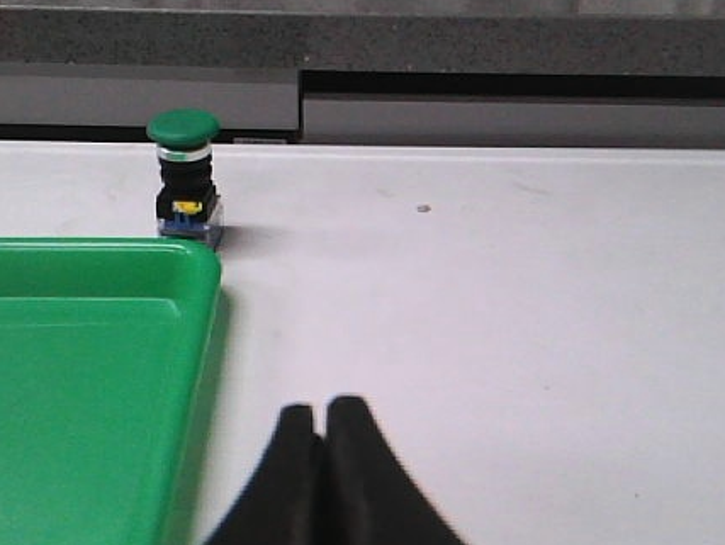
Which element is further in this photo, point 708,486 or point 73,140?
point 73,140

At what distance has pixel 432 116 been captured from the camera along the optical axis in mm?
597

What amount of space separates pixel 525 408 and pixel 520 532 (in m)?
0.07

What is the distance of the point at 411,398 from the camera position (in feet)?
1.24

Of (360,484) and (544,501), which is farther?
(544,501)

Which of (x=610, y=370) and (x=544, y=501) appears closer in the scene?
(x=544, y=501)

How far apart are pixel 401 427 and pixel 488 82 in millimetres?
312

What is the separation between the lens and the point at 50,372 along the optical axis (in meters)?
0.38

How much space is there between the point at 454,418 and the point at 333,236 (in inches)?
6.29

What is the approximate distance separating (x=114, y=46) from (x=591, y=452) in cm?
39.3

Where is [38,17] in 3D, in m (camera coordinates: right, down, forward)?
(-0.213, -0.167, 0.534)

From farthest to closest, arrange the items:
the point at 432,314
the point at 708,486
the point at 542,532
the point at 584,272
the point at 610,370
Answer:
the point at 584,272 → the point at 432,314 → the point at 610,370 → the point at 708,486 → the point at 542,532

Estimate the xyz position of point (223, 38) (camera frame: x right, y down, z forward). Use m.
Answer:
(-0.092, -0.155, 0.545)

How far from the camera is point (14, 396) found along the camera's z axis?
0.36 metres

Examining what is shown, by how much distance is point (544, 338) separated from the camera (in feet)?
1.37

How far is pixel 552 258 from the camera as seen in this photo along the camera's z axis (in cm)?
47.7

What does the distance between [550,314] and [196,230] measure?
0.19 m

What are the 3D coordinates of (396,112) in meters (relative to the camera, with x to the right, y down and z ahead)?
(0.024, -0.114, 0.595)

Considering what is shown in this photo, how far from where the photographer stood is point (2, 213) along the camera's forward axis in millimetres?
501

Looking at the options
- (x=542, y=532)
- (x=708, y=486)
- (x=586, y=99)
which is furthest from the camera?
(x=586, y=99)

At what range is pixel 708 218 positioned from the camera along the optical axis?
52.2 cm

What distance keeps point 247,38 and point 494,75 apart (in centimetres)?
17.3

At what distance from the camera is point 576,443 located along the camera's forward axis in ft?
1.18
